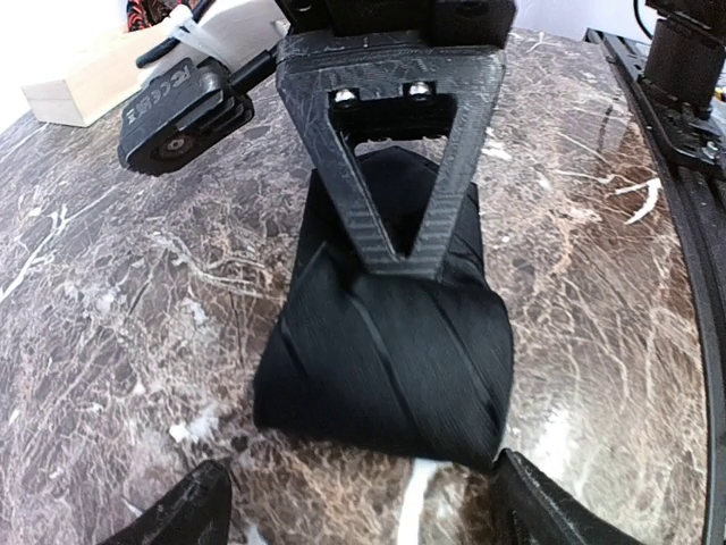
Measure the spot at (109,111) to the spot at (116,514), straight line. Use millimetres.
343

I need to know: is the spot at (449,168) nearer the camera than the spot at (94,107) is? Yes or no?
yes

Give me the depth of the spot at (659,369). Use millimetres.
106

